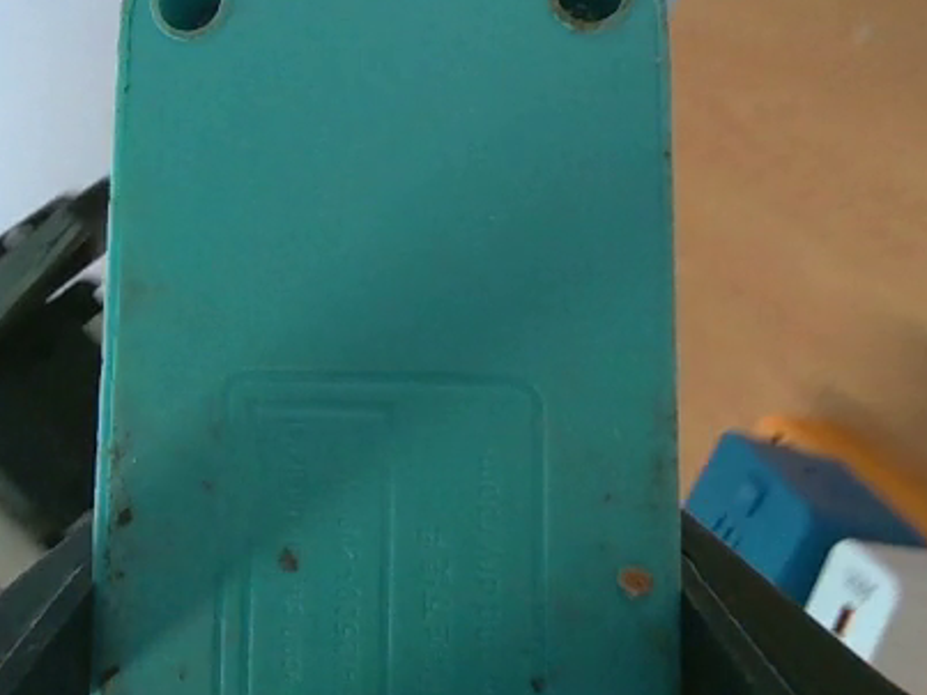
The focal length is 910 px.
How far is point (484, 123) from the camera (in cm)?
8.2
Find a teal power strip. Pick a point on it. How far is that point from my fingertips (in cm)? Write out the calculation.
Where the fingertips would meet: at (376, 555), depth ≈ 9.5 cm
Teal power strip: at (389, 484), depth ≈ 7.9 cm
Forward = object depth - fingertip depth = 7.9 - 9.5 = -1.6 cm
Right of the fingertips ≈ 0.1 cm
Down from the fingertips ≈ -1.2 cm
Distance = √(forward² + right² + down²) = √((-1.6)² + 0.1² + (-1.2)²) = 2.0 cm
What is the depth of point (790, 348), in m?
0.466
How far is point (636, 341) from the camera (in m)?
0.079
